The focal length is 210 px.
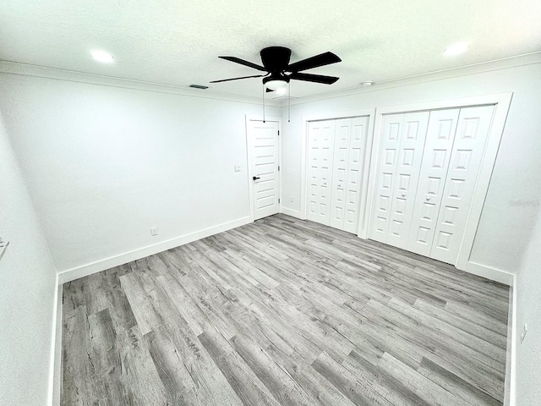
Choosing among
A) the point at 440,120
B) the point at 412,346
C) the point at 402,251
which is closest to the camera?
the point at 412,346

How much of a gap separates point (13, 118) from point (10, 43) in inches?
32.9

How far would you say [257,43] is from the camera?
1765mm

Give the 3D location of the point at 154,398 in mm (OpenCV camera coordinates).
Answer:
(-788, 1327, 1452)

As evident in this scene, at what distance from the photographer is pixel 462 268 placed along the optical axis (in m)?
2.80

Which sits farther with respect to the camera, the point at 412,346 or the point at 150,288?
the point at 150,288

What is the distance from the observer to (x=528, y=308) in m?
1.55

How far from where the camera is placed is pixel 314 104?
3.98m

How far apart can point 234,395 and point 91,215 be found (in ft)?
8.77

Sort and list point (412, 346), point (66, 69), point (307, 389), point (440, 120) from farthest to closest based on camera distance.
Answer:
point (440, 120), point (66, 69), point (412, 346), point (307, 389)

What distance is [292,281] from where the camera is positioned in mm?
2654

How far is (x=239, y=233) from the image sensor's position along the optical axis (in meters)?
4.05

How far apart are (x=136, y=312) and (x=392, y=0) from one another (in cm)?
323

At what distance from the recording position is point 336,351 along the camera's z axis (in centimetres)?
176

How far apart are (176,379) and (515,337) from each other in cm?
269

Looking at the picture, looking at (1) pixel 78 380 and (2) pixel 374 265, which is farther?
(2) pixel 374 265

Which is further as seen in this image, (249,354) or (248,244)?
(248,244)

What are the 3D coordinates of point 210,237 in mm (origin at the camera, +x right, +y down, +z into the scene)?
(-1090, 626, 3916)

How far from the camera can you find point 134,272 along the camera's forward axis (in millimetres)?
2865

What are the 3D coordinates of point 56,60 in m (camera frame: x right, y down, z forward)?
(-2.04, -1.35, 2.04)

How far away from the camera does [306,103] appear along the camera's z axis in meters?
4.10

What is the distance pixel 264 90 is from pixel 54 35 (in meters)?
2.49

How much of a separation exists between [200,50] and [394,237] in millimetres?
3552
